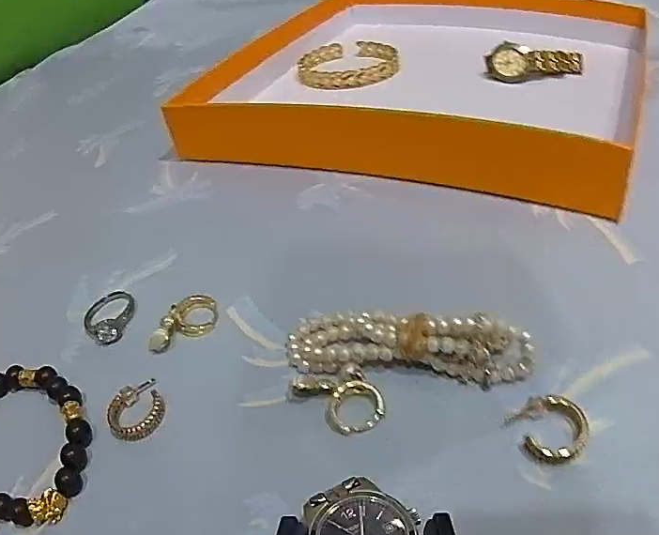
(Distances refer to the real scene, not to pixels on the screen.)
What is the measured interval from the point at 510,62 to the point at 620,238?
0.476 ft

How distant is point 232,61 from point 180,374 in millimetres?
196

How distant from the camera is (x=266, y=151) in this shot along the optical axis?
0.253 metres

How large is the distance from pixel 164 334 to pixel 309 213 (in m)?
0.074

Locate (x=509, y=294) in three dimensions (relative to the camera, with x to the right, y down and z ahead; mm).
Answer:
(55, 7, 173)

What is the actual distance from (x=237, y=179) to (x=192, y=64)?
0.666ft

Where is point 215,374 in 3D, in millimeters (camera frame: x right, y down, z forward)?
(-34, 31, 168)

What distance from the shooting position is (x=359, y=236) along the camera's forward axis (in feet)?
0.680

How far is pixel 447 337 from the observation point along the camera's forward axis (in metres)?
0.148

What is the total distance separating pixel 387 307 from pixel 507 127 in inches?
3.05

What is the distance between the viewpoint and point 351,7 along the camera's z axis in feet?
1.302

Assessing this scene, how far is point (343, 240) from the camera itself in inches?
8.14

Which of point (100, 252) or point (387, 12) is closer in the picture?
point (100, 252)

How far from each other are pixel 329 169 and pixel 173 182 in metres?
0.076

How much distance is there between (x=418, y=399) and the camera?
0.488 feet

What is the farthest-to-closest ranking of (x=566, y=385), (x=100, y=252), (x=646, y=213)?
(x=100, y=252) → (x=646, y=213) → (x=566, y=385)

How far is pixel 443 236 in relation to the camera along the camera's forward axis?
200 millimetres

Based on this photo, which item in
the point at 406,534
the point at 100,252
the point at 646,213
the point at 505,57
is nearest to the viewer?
the point at 406,534

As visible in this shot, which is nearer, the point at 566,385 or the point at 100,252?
the point at 566,385

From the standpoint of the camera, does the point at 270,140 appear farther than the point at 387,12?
No

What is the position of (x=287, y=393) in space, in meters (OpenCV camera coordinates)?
(-0.012, 0.035, 0.158)

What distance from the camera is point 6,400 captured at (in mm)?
178

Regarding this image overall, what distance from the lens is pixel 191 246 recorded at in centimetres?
22.2
